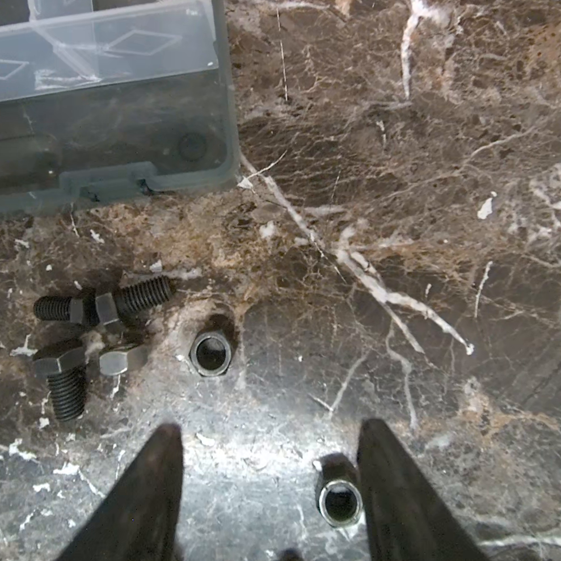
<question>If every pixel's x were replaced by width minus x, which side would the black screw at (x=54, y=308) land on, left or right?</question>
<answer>right</answer>
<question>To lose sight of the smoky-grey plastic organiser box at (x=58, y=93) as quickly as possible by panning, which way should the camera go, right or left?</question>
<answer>right</answer>
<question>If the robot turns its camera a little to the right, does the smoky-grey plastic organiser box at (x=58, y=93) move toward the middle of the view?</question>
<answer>no</answer>
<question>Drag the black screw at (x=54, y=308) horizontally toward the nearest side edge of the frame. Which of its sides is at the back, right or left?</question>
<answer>right</answer>
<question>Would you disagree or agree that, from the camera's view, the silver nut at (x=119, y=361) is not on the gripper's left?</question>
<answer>disagree</answer>
